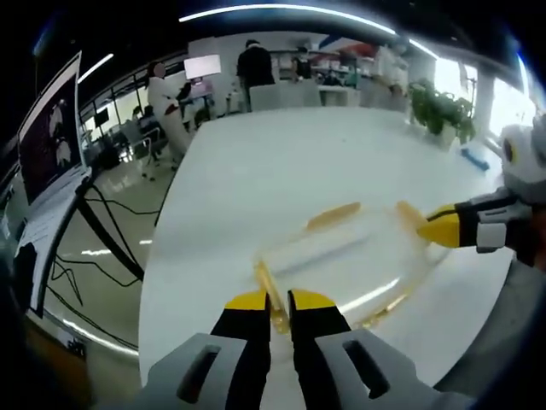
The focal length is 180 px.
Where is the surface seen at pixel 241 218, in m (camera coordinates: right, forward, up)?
(-0.060, 0.295, -0.020)

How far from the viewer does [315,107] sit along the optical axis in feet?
3.284

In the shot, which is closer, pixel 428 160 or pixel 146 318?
pixel 146 318

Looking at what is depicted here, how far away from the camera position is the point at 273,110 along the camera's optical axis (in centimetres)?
96.2

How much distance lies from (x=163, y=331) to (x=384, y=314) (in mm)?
264

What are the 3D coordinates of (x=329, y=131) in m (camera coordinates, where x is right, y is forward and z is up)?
(0.187, 0.597, 0.266)

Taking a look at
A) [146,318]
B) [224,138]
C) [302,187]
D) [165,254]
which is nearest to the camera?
[146,318]

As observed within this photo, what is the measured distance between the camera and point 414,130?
691 mm

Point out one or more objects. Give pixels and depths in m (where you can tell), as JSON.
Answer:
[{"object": "clear plastic food container", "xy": [350, 264]}, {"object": "white table", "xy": [273, 161], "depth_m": 0.439}, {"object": "yellow latch", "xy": [267, 283]}]

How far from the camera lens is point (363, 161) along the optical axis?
0.415 metres

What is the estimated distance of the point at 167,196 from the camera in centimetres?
37.2

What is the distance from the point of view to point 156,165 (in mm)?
2357

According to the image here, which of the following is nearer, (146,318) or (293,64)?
(146,318)

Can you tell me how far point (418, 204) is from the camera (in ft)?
0.920

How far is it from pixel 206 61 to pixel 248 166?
2552 millimetres

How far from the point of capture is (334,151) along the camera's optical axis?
1.528 ft

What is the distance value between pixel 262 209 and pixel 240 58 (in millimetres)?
2268

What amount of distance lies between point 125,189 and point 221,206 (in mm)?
2714
